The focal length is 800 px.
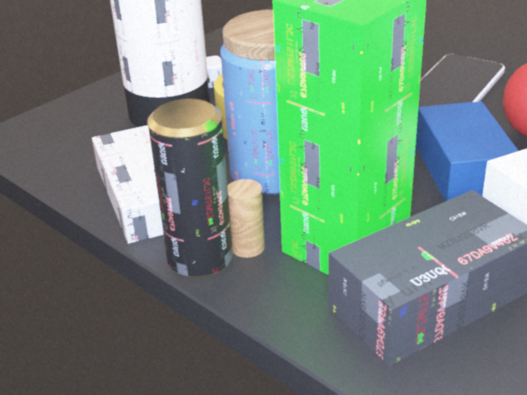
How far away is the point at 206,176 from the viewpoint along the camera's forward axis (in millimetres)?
574

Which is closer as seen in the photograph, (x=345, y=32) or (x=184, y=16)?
(x=345, y=32)

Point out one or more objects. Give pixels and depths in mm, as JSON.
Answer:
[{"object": "phone", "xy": [458, 81], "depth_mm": 871}, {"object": "can", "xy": [192, 186], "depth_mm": 574}]

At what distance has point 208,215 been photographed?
0.59 m

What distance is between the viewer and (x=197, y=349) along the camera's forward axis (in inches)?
73.73

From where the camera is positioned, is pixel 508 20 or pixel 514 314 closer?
pixel 514 314

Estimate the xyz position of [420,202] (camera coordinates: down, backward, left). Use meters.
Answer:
(0.005, -0.699, -0.137)

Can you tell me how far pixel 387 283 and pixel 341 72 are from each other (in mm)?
142

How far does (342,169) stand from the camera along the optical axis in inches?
22.00

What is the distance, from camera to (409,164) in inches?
23.78

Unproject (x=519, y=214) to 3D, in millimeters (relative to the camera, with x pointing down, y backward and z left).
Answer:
(13, -637, -203)

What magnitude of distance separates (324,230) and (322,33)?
15.7 centimetres

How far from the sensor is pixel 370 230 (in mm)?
593

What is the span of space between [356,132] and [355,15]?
0.08 meters

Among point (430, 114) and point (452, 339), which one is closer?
point (452, 339)

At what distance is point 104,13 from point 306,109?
10.839ft

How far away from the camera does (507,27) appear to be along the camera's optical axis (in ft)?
3.30

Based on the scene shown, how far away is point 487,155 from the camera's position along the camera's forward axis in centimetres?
67.8
